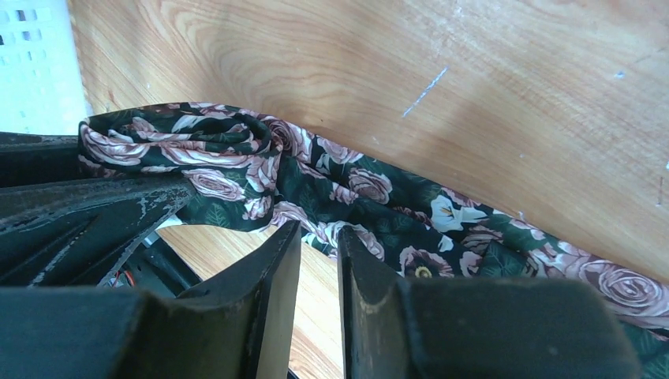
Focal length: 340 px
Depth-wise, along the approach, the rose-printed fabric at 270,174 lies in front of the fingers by 8 mm.
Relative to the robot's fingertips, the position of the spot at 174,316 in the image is lower.
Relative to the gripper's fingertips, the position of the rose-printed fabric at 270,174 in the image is higher.
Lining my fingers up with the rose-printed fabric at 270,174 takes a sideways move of 18 mm to the left.
